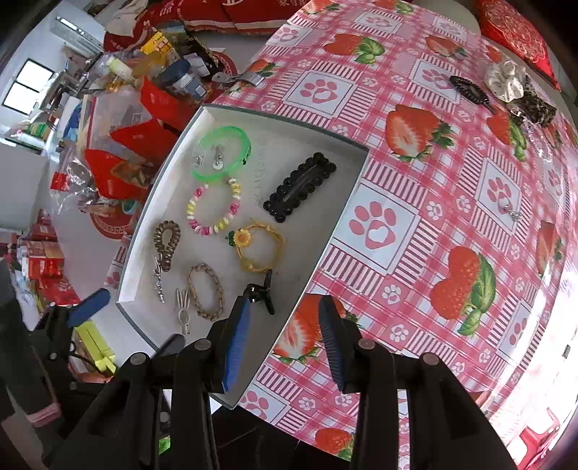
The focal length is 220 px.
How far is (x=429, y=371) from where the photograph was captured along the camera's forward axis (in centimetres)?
6.0

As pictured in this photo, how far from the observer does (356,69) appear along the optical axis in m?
0.21

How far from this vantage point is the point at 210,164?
0.24 meters

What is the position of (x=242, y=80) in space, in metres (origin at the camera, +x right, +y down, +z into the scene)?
(-0.060, -0.244, 0.255)

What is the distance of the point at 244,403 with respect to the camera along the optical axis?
21.7 cm

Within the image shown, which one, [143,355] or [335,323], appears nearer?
[143,355]

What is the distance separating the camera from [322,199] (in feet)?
0.69

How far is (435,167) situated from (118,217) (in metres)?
0.79

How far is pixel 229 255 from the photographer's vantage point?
0.753 feet

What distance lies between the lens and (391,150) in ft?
0.66

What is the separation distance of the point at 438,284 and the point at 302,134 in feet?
0.67

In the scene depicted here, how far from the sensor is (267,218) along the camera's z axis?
0.22 metres

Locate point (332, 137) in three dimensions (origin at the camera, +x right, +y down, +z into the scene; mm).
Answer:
(46, -102, 188)

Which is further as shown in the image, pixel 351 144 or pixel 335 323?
pixel 351 144

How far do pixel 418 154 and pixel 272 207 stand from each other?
0.17 m

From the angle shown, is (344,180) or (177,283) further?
(177,283)

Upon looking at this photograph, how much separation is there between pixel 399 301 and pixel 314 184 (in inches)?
5.55

